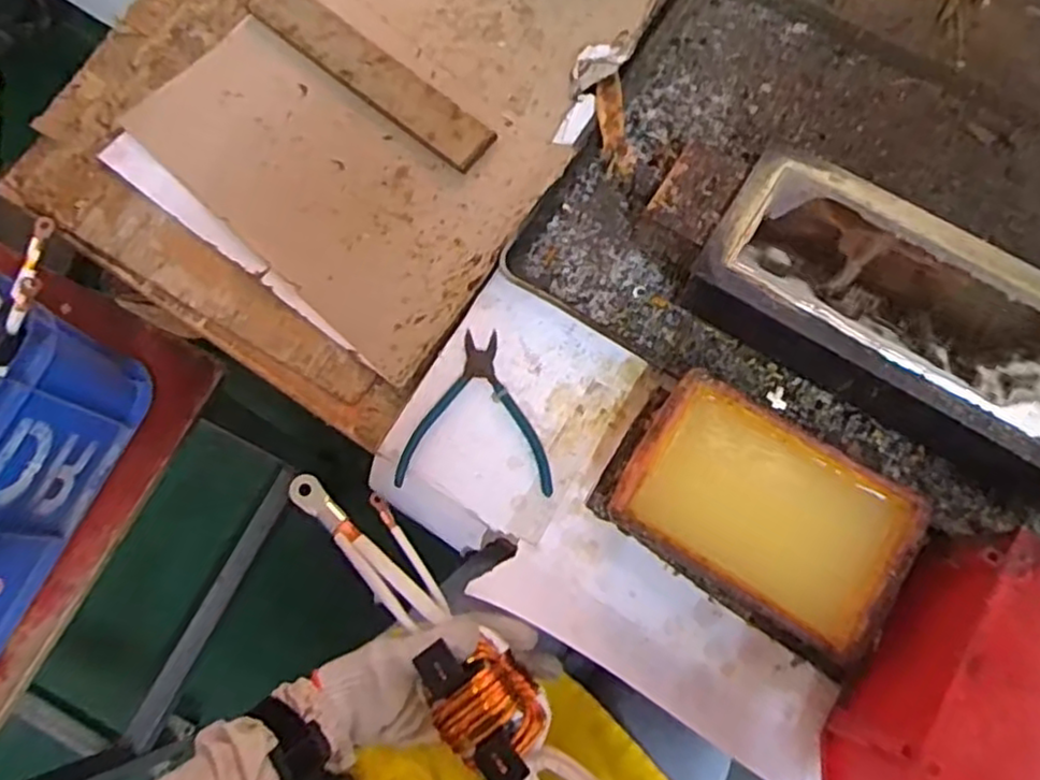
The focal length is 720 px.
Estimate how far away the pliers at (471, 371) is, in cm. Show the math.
Edge pixels: (467, 331), (550, 496)
Real size parallel to the image plane ≈ 15.5 cm
Size in pixels = √((550 - 467)² + (496 - 331)²) = 185 px
Distance from the camera = focal length × real size / size in pixels = 720 × 15.5 / 185 = 60.3 cm
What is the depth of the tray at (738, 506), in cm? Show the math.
Edge pixels: (622, 440), (894, 600)
Real size parallel to the image plane ≈ 23.9 cm
Size in pixels = √((894 - 622)² + (600 - 440)²) = 316 px
Distance from the camera = focal length × real size / size in pixels = 720 × 23.9 / 316 = 54.5 cm
